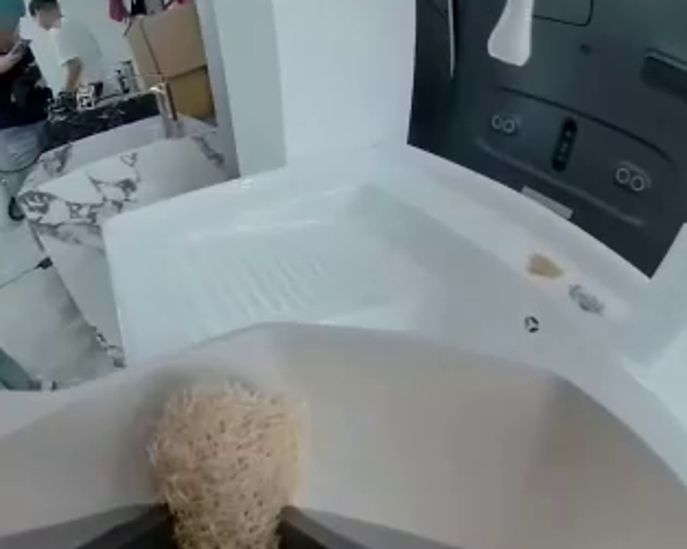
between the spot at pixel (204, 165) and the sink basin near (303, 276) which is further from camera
the spot at pixel (204, 165)

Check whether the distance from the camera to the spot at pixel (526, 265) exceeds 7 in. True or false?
true

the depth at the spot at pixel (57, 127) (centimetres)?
roughly 99.3 cm

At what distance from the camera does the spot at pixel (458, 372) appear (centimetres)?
roughly 12.4 cm

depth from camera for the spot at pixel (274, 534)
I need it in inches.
roughly 2.9 in

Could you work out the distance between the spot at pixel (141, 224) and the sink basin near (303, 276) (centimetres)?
roughly 20.4 cm

